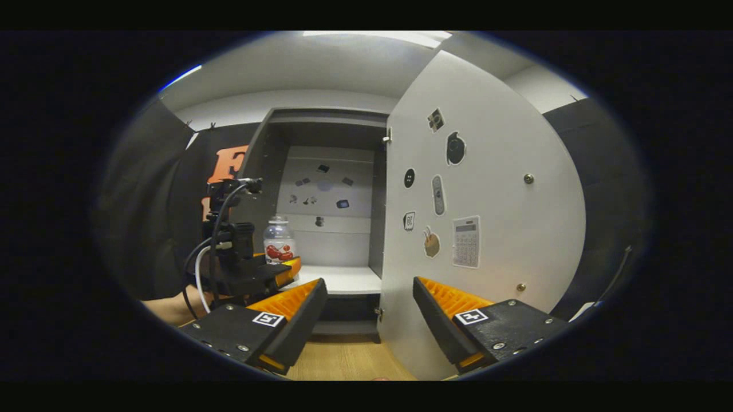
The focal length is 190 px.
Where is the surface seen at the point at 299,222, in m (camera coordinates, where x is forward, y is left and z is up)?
(0.719, 0.282, -0.055)

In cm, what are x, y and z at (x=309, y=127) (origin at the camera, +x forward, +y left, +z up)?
(54.3, 19.9, 32.3)

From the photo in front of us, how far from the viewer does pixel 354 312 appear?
62.6cm

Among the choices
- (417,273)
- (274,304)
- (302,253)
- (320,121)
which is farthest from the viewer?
(302,253)

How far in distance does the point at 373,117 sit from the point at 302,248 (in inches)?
24.63

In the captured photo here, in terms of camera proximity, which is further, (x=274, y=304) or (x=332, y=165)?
(x=332, y=165)

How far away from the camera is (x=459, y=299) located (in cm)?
9.5

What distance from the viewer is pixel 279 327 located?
0.06m

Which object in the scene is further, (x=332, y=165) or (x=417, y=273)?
(x=332, y=165)

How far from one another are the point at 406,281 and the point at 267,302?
0.891ft

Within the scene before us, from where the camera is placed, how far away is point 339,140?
26.33 inches

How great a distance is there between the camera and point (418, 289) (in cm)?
12.7

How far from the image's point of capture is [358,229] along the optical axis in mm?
769

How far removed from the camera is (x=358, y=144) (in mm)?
710

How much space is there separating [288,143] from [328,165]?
21.5cm

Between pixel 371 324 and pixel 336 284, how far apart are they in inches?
9.54

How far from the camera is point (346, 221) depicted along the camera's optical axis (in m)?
0.76
